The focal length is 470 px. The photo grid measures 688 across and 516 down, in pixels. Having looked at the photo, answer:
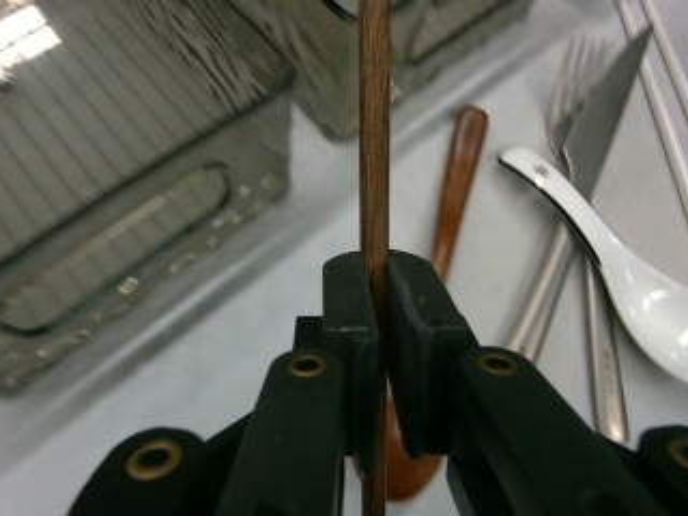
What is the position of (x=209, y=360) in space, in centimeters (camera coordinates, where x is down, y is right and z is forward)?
(4.2, -5.5, 18.9)

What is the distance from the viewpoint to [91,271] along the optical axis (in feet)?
0.49

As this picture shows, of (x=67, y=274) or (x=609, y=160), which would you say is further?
(x=609, y=160)

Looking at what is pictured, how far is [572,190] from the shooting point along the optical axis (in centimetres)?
21.2

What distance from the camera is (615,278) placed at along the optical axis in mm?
205

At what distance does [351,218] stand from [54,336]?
0.13 meters

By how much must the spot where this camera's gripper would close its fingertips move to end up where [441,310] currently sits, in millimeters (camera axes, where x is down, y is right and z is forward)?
(1, 9, -36)

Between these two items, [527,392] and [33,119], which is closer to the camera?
[527,392]

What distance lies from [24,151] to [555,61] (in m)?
0.28

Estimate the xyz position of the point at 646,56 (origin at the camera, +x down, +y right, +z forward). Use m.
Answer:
(-0.114, 0.172, 0.267)

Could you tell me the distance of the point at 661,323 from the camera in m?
0.20

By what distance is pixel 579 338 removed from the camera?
207mm

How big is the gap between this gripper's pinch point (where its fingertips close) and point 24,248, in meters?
0.09

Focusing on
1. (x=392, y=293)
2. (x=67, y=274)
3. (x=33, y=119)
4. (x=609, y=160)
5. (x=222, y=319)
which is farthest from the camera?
(x=609, y=160)

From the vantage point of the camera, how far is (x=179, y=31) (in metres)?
0.20

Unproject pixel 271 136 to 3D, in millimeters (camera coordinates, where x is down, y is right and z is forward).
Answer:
(-43, -25, 164)

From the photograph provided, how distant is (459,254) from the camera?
0.706 ft

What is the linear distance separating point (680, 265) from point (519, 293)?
8.4 centimetres

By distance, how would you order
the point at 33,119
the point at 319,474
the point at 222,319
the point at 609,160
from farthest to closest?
1. the point at 609,160
2. the point at 33,119
3. the point at 222,319
4. the point at 319,474

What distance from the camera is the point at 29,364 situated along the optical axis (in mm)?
165

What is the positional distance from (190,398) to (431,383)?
0.14m

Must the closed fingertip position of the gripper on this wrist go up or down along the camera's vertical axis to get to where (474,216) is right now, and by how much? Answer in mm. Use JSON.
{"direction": "up", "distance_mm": 27}

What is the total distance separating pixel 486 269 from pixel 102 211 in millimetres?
159

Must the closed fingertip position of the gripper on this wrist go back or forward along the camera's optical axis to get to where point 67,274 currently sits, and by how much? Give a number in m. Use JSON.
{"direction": "forward", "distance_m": 0.027}

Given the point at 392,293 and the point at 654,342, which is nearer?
the point at 392,293

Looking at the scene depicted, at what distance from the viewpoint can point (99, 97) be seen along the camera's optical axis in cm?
22.3

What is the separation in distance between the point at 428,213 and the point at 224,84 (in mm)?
109
